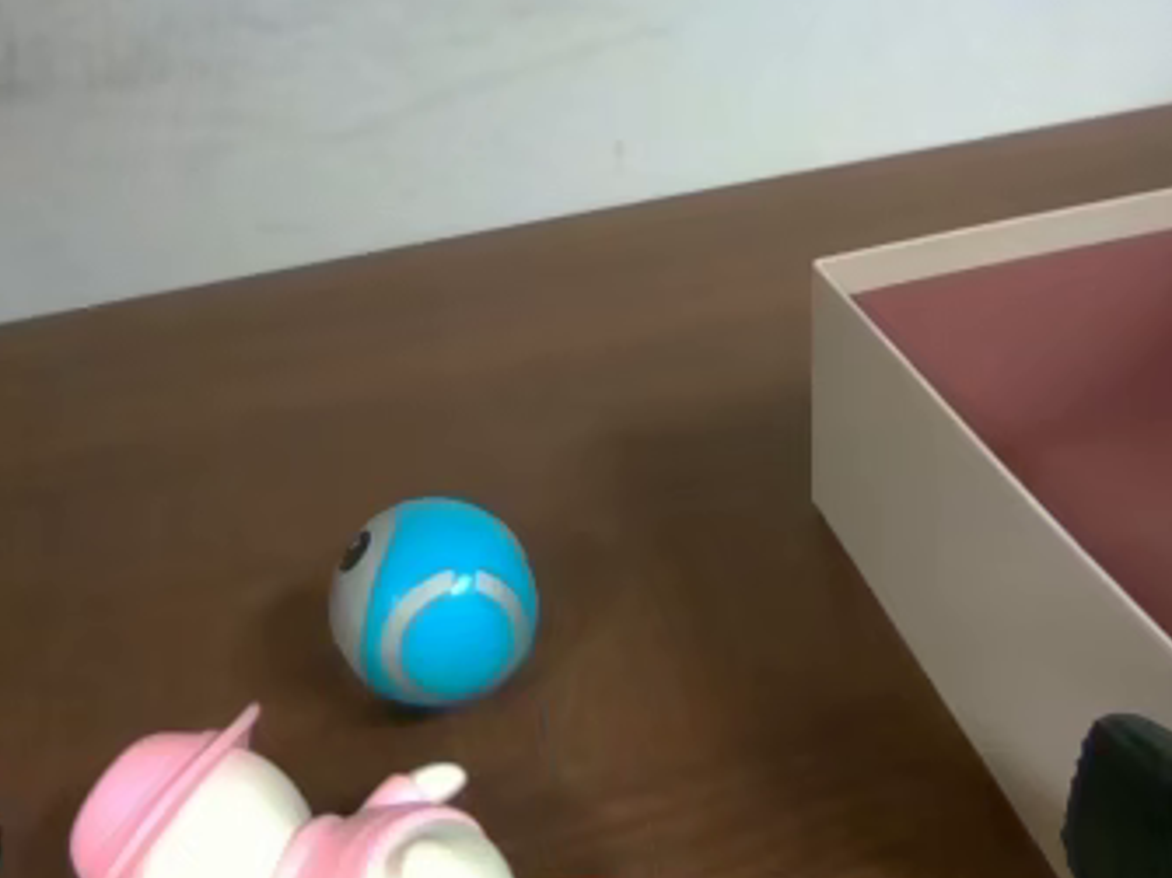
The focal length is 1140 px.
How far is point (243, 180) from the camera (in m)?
0.602
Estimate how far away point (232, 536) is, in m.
0.422
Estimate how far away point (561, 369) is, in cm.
49.9
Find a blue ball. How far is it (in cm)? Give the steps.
Position in the image: (439, 610)
Edge pixels: (399, 504), (464, 700)
Apparent size = sqrt((464 - 399)^2 + (700 - 504)^2) = 206 px
Physical size: about 5.7 cm
Distance from the camera = focal length * physical size / apparent size = 1140 * 5.7 / 206 = 31.5 cm
